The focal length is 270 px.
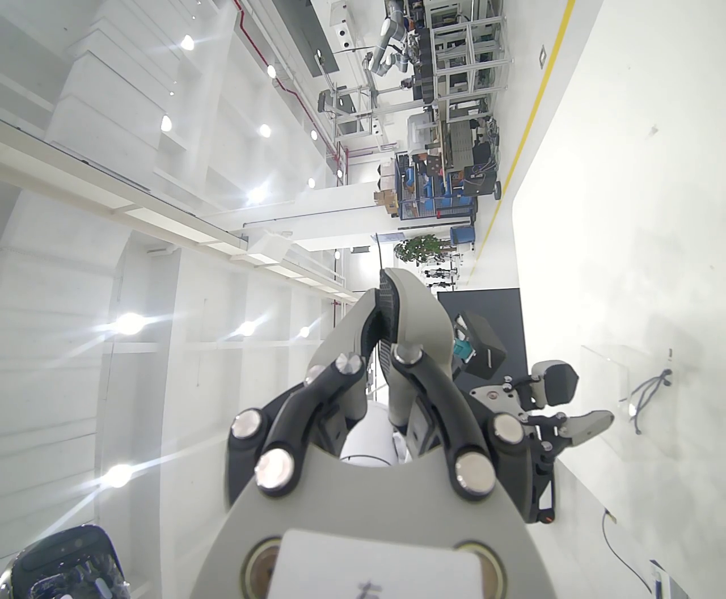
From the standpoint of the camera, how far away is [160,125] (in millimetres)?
2770

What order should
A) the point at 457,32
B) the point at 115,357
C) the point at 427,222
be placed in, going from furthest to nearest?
the point at 427,222 → the point at 457,32 → the point at 115,357

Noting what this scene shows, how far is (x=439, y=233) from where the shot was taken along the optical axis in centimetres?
509.1

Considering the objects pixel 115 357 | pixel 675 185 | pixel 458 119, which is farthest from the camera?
pixel 458 119

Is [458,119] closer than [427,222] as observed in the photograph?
Yes

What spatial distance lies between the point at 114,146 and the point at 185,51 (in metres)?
1.579

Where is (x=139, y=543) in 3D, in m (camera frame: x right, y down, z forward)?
(-2.600, 2.803, 2.462)

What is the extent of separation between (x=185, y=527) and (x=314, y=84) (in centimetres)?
690.3

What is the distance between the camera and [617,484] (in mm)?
314

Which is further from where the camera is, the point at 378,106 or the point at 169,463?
the point at 378,106

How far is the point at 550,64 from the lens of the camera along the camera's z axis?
186.6 centimetres

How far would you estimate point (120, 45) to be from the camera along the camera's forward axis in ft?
7.584

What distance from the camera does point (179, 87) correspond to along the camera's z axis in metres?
3.024

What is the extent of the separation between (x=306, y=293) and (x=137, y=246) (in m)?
2.873

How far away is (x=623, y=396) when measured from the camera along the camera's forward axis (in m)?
0.309

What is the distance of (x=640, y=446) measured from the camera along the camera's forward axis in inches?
10.89

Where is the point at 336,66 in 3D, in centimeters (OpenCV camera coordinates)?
(-71.6, -365.2, 440.6)

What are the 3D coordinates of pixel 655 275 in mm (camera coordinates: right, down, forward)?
(266, -8, 254)

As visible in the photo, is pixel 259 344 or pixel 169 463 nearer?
pixel 169 463

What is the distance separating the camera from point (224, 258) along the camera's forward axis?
3630 millimetres

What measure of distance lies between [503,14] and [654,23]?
12.514 ft

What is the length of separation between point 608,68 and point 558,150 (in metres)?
0.158

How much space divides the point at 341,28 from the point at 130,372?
208.66 inches
